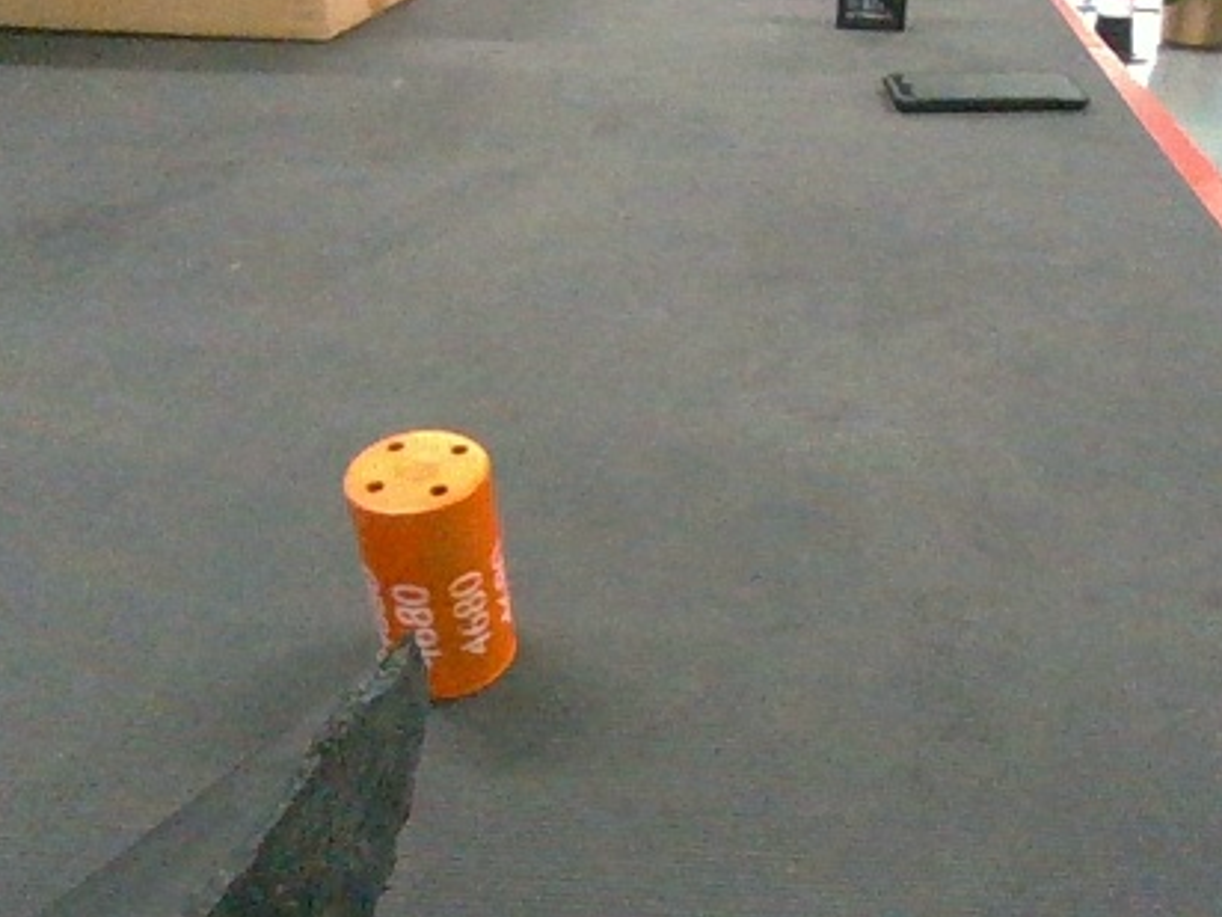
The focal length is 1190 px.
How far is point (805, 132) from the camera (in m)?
0.957
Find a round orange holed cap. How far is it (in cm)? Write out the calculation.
Pixel: (416, 488)
Opposite edges: (411, 431), (449, 696)
Apparent span = √((449 - 411)² + (696 - 431)²) = 268 px
Actual span ≈ 9.0 cm
Distance = focal length · actual span / apparent span = 1190 · 9.0 / 268 = 40.0 cm
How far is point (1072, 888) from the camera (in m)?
0.347
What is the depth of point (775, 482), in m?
0.522
